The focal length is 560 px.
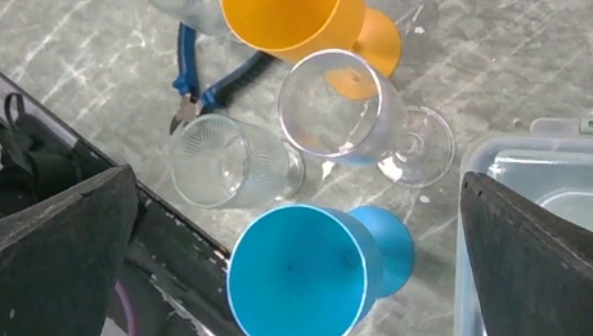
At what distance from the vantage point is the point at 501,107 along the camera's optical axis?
1.434ft

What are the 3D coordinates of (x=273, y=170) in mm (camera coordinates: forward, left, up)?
(428, 17, -1)

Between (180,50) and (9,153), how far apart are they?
17.6 centimetres

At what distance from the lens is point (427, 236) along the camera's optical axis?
454mm

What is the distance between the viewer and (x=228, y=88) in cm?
52.3

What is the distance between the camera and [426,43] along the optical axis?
46.3 cm

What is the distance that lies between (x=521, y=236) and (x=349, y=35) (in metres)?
0.266

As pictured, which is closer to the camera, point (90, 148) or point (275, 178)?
point (275, 178)

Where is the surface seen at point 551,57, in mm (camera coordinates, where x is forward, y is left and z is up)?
(424, -200, 87)

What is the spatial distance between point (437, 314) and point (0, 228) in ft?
1.299

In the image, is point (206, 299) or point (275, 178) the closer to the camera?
point (275, 178)

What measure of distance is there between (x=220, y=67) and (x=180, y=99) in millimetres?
53

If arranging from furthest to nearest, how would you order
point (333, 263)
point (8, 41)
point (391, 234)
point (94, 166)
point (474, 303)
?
point (8, 41), point (94, 166), point (391, 234), point (333, 263), point (474, 303)

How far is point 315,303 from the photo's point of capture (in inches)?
15.08

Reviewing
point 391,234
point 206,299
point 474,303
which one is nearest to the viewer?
point 474,303

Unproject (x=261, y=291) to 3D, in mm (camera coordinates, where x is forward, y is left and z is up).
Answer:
(357, 21, -76)

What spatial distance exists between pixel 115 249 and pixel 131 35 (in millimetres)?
490

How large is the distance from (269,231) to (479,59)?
231mm

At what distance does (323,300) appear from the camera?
1.272 feet

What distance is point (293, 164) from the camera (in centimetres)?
49.7

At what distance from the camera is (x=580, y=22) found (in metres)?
0.417

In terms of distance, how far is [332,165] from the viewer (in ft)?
1.605

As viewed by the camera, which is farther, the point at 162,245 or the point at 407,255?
the point at 162,245
